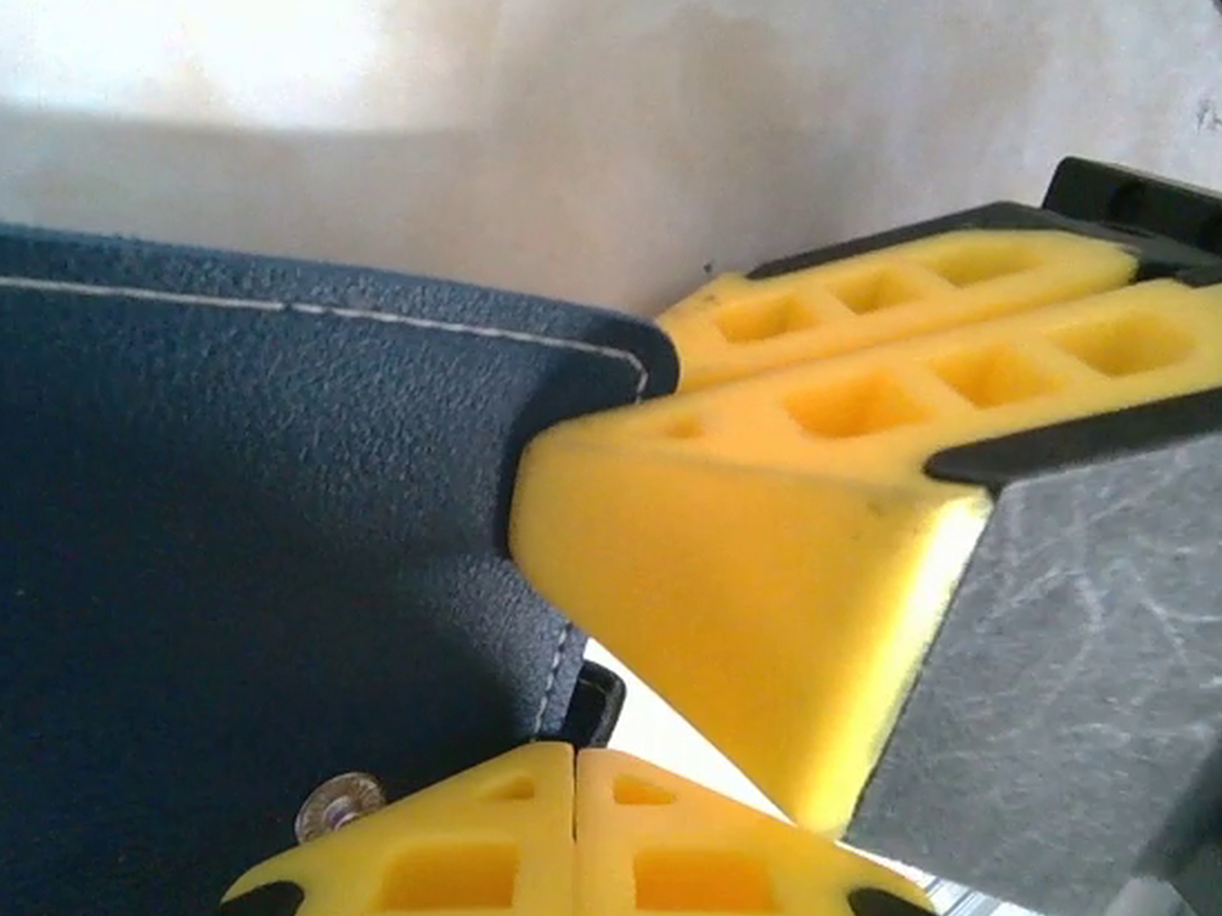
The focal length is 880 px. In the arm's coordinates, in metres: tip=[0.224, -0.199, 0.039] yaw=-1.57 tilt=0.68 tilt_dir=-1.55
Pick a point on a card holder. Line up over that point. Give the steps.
Card holder: at (204, 555)
Going straight down, the gripper lands at: (538, 758)
Offset right in the image: about -0.029 m
Offset up in the image: about 0.035 m
Image right, in the arm's axes = (cos(yaw), sin(yaw)) = (cos(-1.57), sin(-1.57)) = (0.001, -1.000)
Image up, in the arm's axes = (-sin(yaw), cos(yaw)) = (1.000, 0.001)
Move = offset right * image right + offset up * image up = -0.029 * (0.001, -1.000) + 0.035 * (1.000, 0.001) = (0.035, 0.029) m
New position = tip + move = (0.224, -0.199) + (0.035, 0.029) = (0.259, -0.170) m
Length of the move = sqrt(0.035^2 + 0.029^2) = 0.045 m
Lined up before moving (within 0.02 m)? 0.045 >= 0.02, so no
